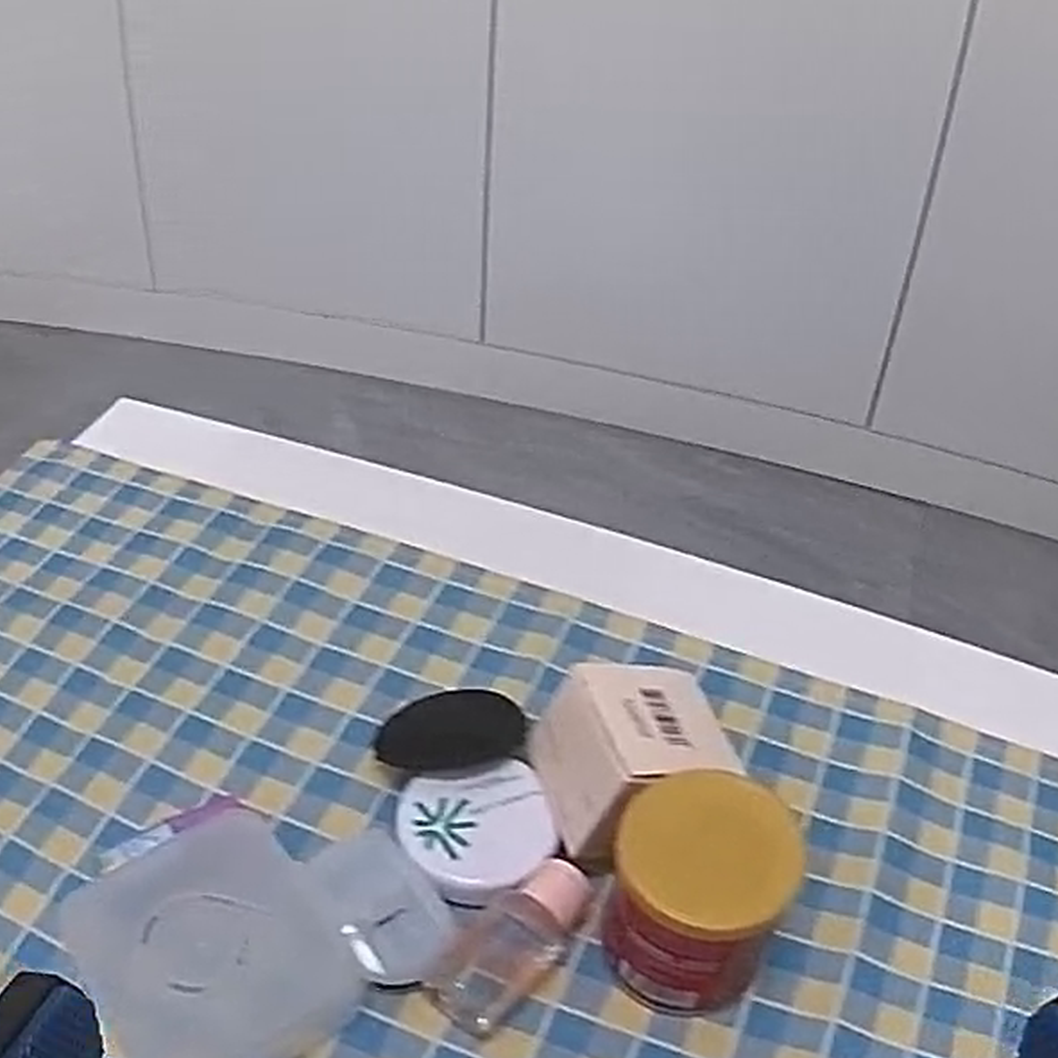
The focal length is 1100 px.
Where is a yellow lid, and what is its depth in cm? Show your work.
Location: (708, 849)
Edge pixels: (614, 855), (802, 855)
Size in pixels = 802 - 614 = 188 px
True size ≈ 5.6 cm
Distance from the camera = focal length × true size / size in pixels = 1100 × 5.6 / 188 = 32.8 cm
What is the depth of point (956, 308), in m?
1.08
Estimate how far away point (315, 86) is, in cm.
109.5
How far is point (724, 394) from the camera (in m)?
1.25
